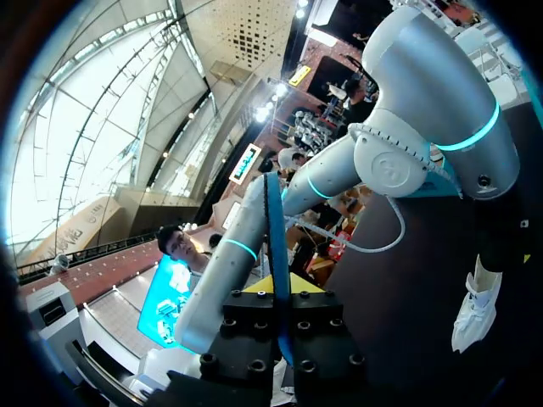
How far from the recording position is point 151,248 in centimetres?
350.4

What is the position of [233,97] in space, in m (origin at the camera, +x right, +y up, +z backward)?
(-1.844, 4.106, -5.462)

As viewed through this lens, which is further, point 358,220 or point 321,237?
point 321,237

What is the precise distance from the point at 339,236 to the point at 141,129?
5.362 metres

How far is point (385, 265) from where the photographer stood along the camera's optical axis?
0.577 meters

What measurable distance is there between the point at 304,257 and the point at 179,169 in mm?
5555

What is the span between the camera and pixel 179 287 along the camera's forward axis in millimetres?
1233

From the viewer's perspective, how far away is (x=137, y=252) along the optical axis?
9.674 ft

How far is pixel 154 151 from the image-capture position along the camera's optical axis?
423.2cm

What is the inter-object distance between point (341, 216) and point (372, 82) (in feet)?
11.438

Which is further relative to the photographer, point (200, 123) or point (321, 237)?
point (200, 123)

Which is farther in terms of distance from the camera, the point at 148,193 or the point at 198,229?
the point at 198,229

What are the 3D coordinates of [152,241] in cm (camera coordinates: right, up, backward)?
(-362.2, -89.7, -388.7)

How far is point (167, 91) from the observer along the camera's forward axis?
343.5cm

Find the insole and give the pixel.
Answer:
[272, 225]

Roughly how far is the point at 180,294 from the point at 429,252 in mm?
1688

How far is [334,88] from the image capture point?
4246 millimetres

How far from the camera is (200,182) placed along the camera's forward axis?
6.577m
